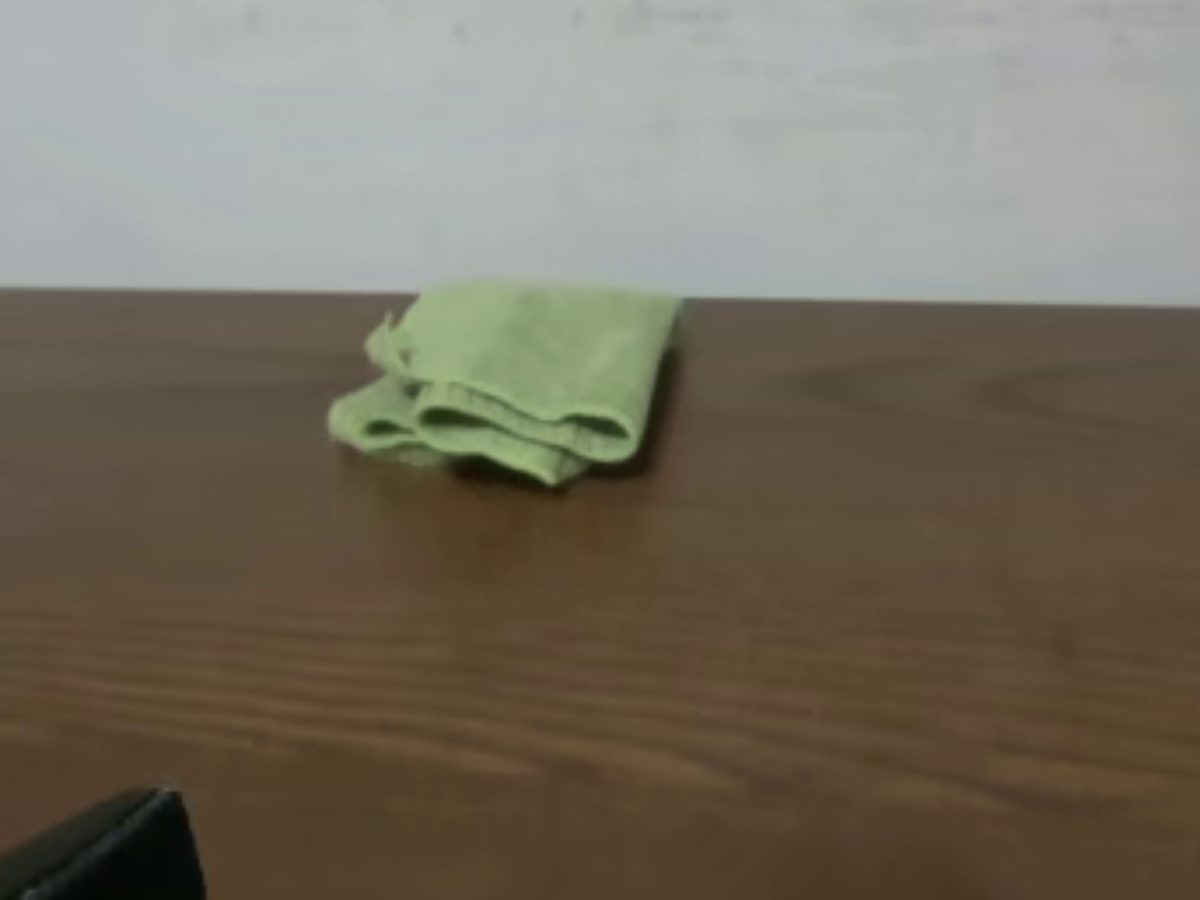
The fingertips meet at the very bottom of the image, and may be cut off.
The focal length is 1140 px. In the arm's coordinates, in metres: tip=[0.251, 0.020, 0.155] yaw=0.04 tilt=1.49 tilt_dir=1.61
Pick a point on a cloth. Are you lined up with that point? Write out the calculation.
Cloth: pixel (516, 362)
Spot straight below the gripper: below the picture
Gap right in the picture ≈ -0.083 m
Gap up in the picture ≈ 0.366 m
Picture right, in the arm's axes = (cos(yaw), sin(yaw)) = (cos(0.04), sin(0.04)) = (0.999, 0.040)
Picture up, in the arm's axes = (-sin(yaw), cos(yaw)) = (-0.040, 0.999)
Move = gap right × picture right + gap up × picture up = -0.083 × (0.999, 0.040) + 0.366 × (-0.040, 0.999) = (-0.098, 0.362) m
Target = tip + move = (0.251, 0.020) + (-0.098, 0.362) = (0.153, 0.382) m
Distance to move = √((-0.098)² + 0.362²) = 0.375 m
Lined up (within 0.02 m)? 0.375 ≥ 0.02, so no
